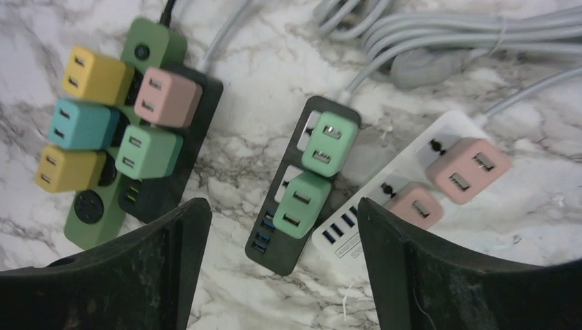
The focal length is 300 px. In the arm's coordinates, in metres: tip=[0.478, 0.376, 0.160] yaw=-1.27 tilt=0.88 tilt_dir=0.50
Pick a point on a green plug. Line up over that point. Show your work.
Green plug: at (308, 190)
Going straight down, the gripper lands at: (305, 192)
Gap right in the picture: about 0.003 m
Gap up in the picture: about 0.001 m
Picture right, in the arm's axes = (cos(yaw), sin(yaw)) = (cos(-1.27), sin(-1.27)) = (0.296, -0.955)
Picture up, in the arm's axes = (-sin(yaw), cos(yaw)) = (0.955, 0.296)
Move = gap right * picture right + gap up * picture up = 0.003 * (0.296, -0.955) + 0.001 * (0.955, 0.296) = (0.002, -0.003) m
New position = tip + move = (0.478, 0.376) + (0.002, -0.003) = (0.480, 0.373) m
Distance to move = sqrt(0.002^2 + (-0.003)^2) = 0.004 m
Lined up before the move (within 0.02 m)? 0.004 < 0.02, so yes
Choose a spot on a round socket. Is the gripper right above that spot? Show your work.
Round socket: at (88, 202)
Going straight down, the gripper lands at: (305, 192)
Gap right in the picture: about -0.242 m
Gap up in the picture: about -0.019 m
Picture right, in the arm's axes = (cos(yaw), sin(yaw)) = (cos(-1.27), sin(-1.27)) = (0.296, -0.955)
Picture up, in the arm's axes = (-sin(yaw), cos(yaw)) = (0.955, 0.296)
Move = gap right * picture right + gap up * picture up = -0.242 * (0.296, -0.955) + (-0.019) * (0.955, 0.296) = (-0.090, 0.225) m
New position = tip + move = (0.478, 0.376) + (-0.090, 0.225) = (0.388, 0.601) m
Distance to move = sqrt((-0.090)^2 + 0.225^2) = 0.242 m
Lined up (within 0.02 m)? 0.242 >= 0.02, so no
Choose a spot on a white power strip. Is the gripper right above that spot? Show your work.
White power strip: at (336, 235)
Going straight down, the gripper lands at: (305, 192)
Gap right in the picture: about 0.017 m
Gap up in the picture: about -0.041 m
Picture right, in the arm's axes = (cos(yaw), sin(yaw)) = (cos(-1.27), sin(-1.27)) = (0.296, -0.955)
Picture up, in the arm's axes = (-sin(yaw), cos(yaw)) = (0.955, 0.296)
Move = gap right * picture right + gap up * picture up = 0.017 * (0.296, -0.955) + (-0.041) * (0.955, 0.296) = (-0.034, -0.028) m
New position = tip + move = (0.478, 0.376) + (-0.034, -0.028) = (0.444, 0.348) m
Distance to move = sqrt((-0.034)^2 + (-0.028)^2) = 0.044 m
Lined up (within 0.02 m)? 0.044 >= 0.02, so no
